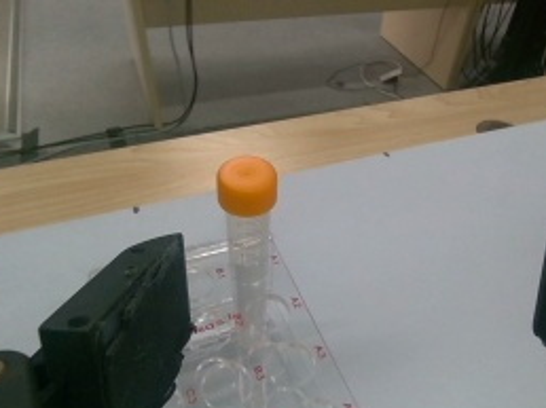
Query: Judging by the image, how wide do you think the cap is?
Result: 2.1 centimetres
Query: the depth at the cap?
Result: 15.3 centimetres
